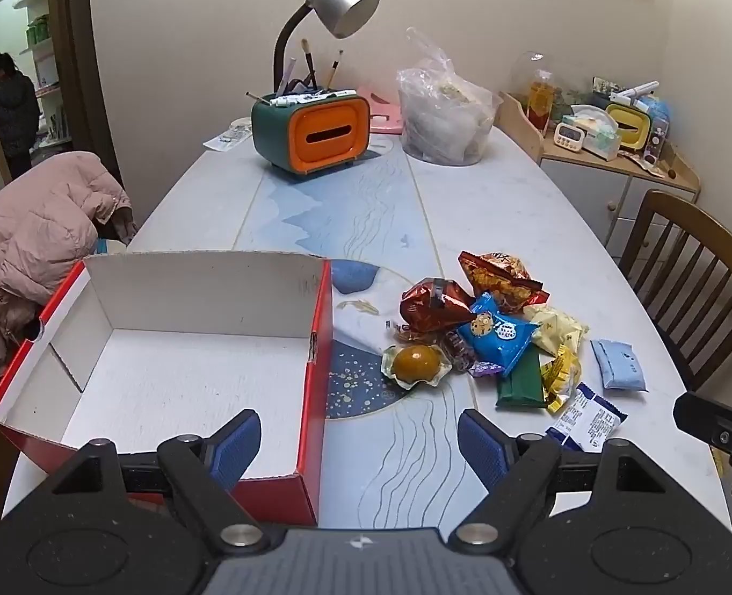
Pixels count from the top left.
What's the distance from my viewpoint to point (352, 520)? 28.5 cm
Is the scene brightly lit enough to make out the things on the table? Yes, it's well lit
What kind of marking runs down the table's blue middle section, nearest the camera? Thin wavy lines
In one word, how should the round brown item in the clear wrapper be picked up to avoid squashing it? Gently
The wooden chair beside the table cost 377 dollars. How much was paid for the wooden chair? 377 dollars
